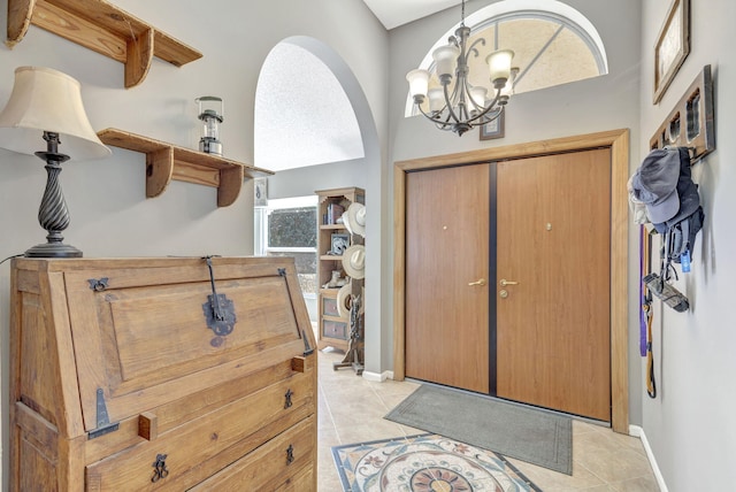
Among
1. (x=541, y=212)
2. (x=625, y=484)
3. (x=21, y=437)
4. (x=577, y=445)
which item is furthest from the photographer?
(x=541, y=212)

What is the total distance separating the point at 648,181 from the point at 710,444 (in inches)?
37.1

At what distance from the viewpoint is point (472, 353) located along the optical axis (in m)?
2.98

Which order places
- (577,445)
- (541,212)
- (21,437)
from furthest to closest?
(541,212), (577,445), (21,437)

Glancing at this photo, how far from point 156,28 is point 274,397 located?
1.53 meters

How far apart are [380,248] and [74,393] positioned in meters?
2.53

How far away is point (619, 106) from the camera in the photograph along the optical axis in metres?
2.39

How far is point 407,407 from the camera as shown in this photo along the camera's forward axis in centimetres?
273

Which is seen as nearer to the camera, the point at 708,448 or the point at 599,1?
the point at 708,448

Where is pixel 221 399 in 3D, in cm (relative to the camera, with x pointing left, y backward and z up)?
(48, -115, -51)

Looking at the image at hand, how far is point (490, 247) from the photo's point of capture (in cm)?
289

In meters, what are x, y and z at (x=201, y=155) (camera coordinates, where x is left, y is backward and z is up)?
(0.72, -1.50, 0.39)

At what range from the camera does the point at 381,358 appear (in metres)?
3.25

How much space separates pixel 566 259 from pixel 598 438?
3.98ft

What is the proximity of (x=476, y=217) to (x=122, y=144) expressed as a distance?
2472 millimetres

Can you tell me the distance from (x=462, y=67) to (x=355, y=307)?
8.20ft

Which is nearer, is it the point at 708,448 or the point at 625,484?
the point at 708,448

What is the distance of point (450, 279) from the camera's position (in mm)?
3068

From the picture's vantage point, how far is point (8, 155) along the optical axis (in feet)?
3.52

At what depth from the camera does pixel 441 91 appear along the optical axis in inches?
86.4

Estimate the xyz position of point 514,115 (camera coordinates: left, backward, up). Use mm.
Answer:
(-1146, -2721, 1020)

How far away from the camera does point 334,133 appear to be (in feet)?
14.3

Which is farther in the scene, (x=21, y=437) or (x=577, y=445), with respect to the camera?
(x=577, y=445)
